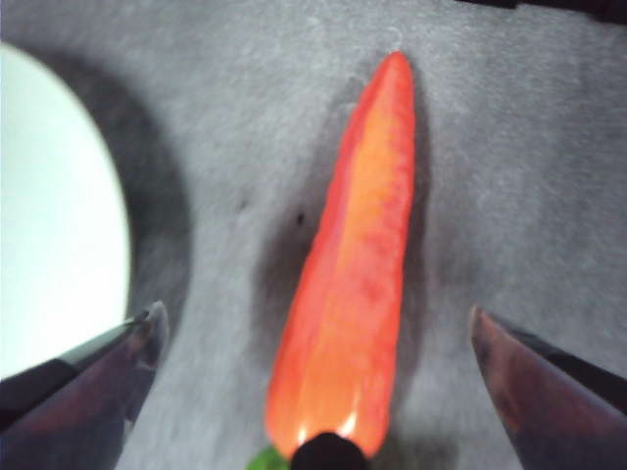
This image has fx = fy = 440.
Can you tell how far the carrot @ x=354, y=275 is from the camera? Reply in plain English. The estimated depth of the carrot @ x=354, y=275 from the camera is 13.8 centimetres.
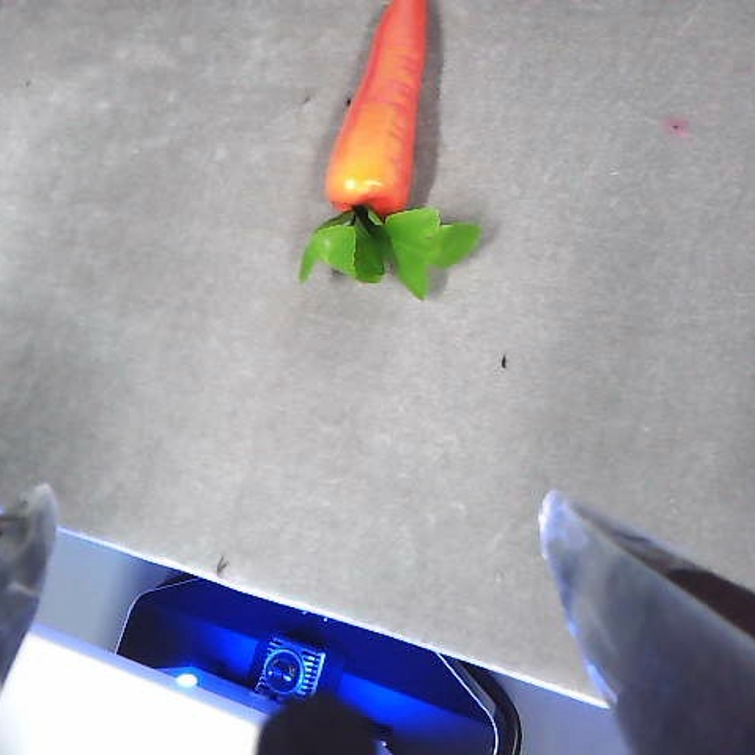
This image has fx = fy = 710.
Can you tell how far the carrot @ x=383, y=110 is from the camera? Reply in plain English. The estimated depth of the carrot @ x=383, y=110 from the camera is 33.4 centimetres.
